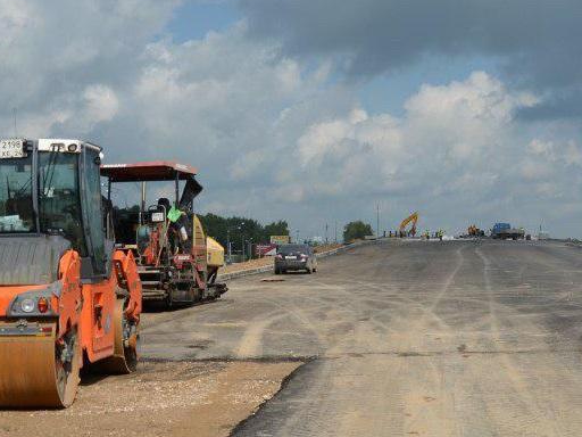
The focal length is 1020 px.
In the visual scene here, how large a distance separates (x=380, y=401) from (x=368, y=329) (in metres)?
7.94

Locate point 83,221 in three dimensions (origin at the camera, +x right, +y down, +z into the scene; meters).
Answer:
(-2.59, 0.04, 12.85)

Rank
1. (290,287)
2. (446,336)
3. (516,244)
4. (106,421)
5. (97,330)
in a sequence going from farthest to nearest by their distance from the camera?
(516,244) > (290,287) > (446,336) > (97,330) > (106,421)

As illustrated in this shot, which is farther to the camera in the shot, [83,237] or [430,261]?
[430,261]

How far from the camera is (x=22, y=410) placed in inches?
432

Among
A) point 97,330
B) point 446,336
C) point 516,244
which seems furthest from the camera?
point 516,244

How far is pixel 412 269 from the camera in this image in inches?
1677

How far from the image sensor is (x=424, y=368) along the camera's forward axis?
1383cm

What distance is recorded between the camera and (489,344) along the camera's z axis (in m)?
16.5

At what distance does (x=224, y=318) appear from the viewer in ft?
72.4

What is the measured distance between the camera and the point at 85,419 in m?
10.6

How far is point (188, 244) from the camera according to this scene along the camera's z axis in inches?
997

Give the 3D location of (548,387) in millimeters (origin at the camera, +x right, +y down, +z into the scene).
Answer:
(3093, 2028, 12157)

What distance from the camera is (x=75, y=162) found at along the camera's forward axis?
1303 centimetres

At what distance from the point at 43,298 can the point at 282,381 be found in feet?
12.1

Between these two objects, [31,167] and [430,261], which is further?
[430,261]

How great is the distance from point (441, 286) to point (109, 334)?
2022 centimetres

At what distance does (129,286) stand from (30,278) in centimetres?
334

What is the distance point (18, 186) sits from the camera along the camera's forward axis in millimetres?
12908

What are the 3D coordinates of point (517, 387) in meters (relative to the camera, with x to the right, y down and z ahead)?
(2.72, 2.03, 12.16)

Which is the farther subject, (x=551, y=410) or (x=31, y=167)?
(x=31, y=167)

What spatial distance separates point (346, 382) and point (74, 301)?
3.52 metres

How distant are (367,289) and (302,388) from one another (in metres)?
19.1
